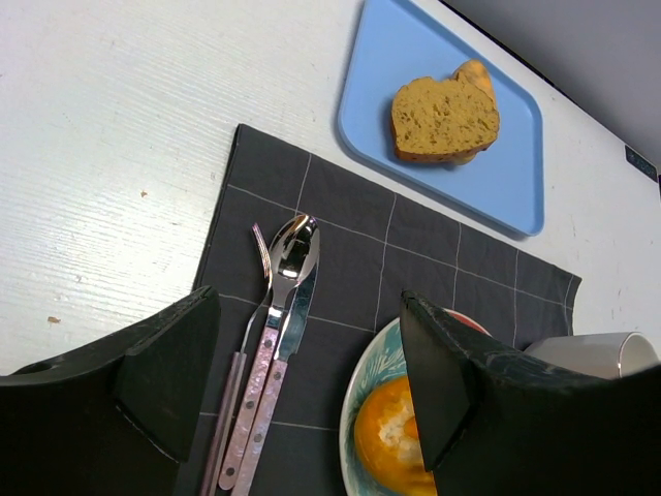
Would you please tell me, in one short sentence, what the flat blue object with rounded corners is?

It is a blue tray.

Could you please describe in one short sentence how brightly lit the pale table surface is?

The pale table surface is brightly lit, with a soft sheen on the left.

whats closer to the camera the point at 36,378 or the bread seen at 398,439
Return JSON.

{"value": "point at 36,378"}

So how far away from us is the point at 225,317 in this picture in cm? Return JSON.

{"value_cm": 30.9}

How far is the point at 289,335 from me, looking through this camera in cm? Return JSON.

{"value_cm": 32.6}

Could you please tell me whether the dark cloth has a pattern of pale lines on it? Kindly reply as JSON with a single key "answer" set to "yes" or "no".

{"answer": "yes"}

